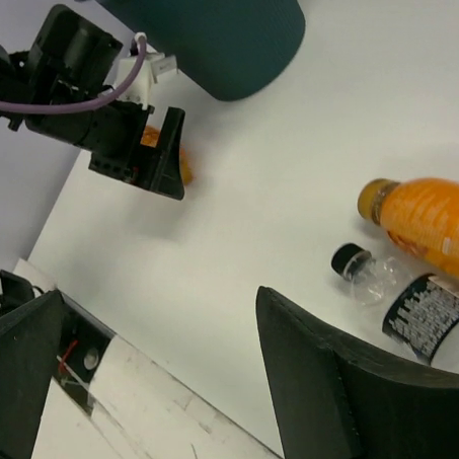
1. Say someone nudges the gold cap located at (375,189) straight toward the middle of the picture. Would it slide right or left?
Left
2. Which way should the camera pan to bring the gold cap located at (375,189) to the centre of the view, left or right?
Right
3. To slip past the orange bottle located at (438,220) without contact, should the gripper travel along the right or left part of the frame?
Left
